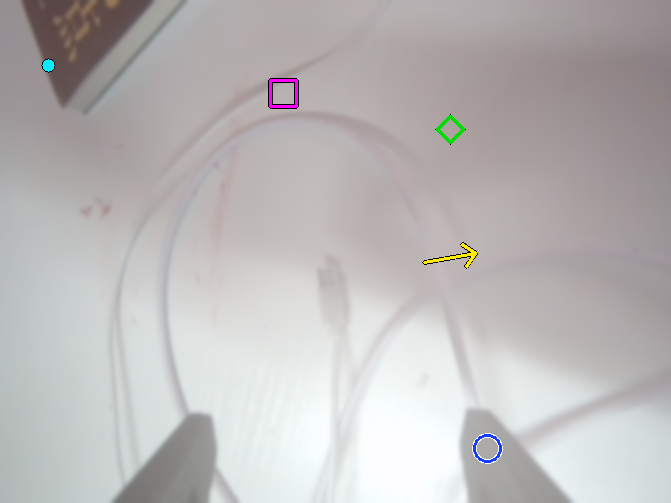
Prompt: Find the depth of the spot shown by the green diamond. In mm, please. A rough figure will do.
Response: 149 mm

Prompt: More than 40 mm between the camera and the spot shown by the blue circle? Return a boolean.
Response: True

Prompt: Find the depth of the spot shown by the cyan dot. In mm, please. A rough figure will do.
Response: 222 mm

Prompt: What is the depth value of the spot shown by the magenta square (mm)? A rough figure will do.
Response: 176 mm

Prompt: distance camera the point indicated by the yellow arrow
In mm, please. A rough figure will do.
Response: 147 mm

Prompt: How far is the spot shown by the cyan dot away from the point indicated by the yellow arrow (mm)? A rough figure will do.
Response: 252 mm

